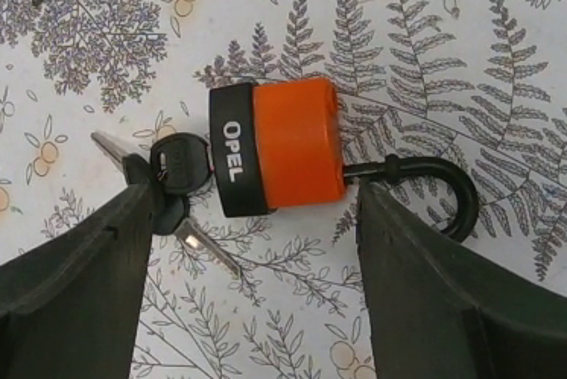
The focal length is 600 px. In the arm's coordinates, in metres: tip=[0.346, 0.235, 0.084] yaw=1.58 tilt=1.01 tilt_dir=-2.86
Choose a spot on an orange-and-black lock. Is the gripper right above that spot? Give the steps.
Orange-and-black lock: at (277, 145)
Spot straight below the gripper: (316, 190)
Error right in the image ≈ -0.012 m
Error up in the image ≈ 0.015 m
Image right, in the arm's axes = (cos(yaw), sin(yaw)) = (cos(1.58), sin(1.58)) = (-0.009, 1.000)
Image up, in the arm's axes = (-sin(yaw), cos(yaw)) = (-1.000, -0.009)
Move = error right × image right + error up × image up = -0.012 × (-0.009, 1.000) + 0.015 × (-1.000, -0.009) = (-0.015, -0.012) m
New position = tip + move = (0.346, 0.235) + (-0.015, -0.012) = (0.331, 0.223) m
Length of the move = √((-0.015)² + (-0.012)²) = 0.019 m
Lined up (within 0.02 m)? 0.019 < 0.02, so yes
